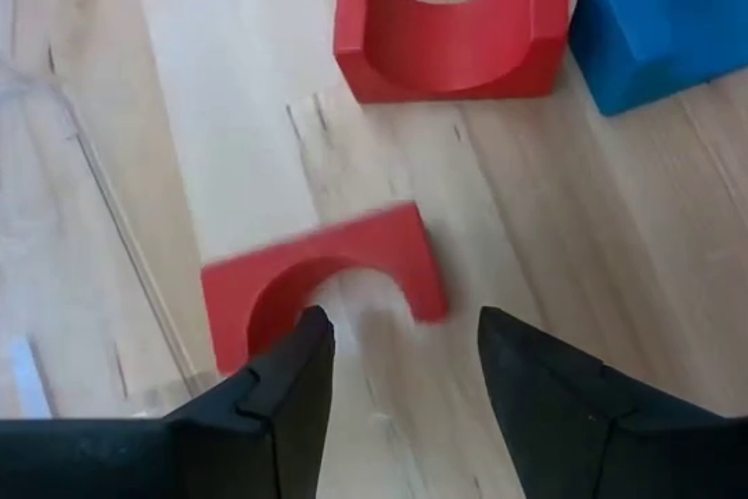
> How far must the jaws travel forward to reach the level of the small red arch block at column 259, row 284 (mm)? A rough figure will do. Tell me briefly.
Around 9 mm forward.
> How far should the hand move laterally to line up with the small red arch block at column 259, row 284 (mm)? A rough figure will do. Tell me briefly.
Should be 37 mm left.
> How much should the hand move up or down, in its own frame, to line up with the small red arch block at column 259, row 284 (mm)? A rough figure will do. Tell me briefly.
Approximately 9 mm up.
